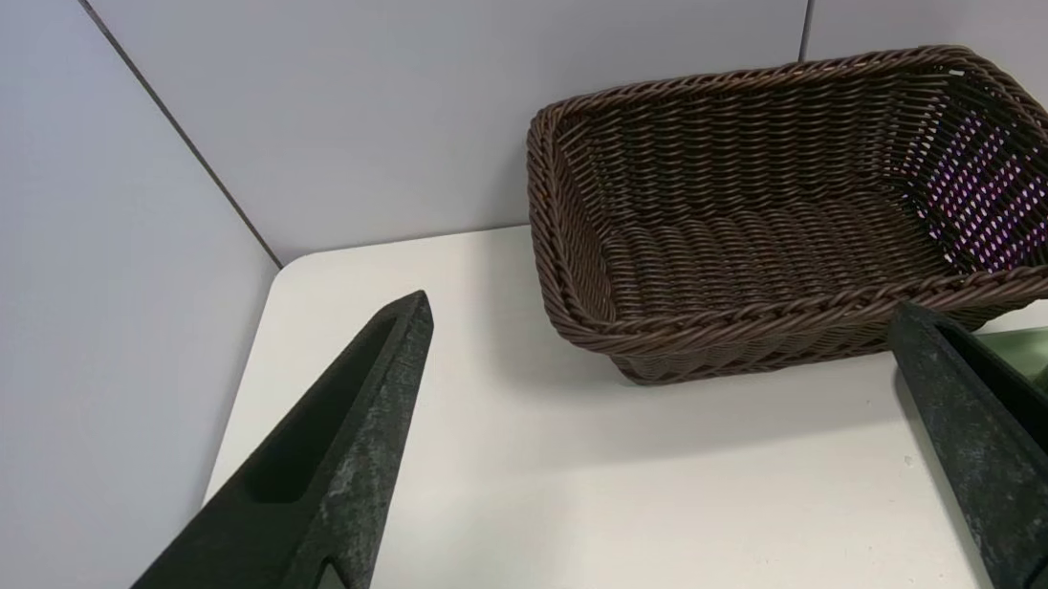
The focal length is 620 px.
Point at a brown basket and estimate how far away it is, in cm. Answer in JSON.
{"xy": [767, 200], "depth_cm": 45.3}
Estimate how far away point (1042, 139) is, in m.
0.340
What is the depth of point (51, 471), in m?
0.279
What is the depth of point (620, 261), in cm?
43.3
